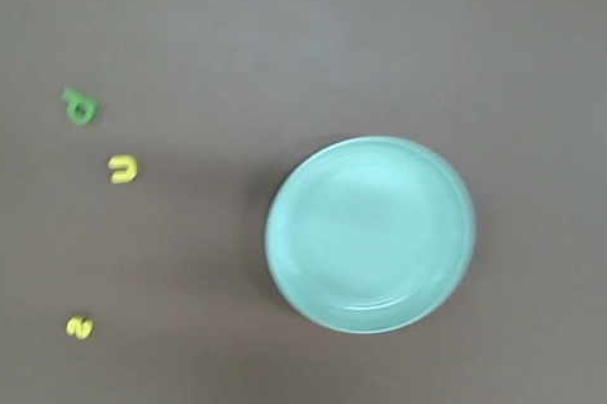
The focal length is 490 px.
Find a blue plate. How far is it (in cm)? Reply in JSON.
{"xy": [371, 222], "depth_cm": 48.9}
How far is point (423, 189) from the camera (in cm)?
47.6
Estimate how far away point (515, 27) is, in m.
0.438
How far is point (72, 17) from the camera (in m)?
0.446
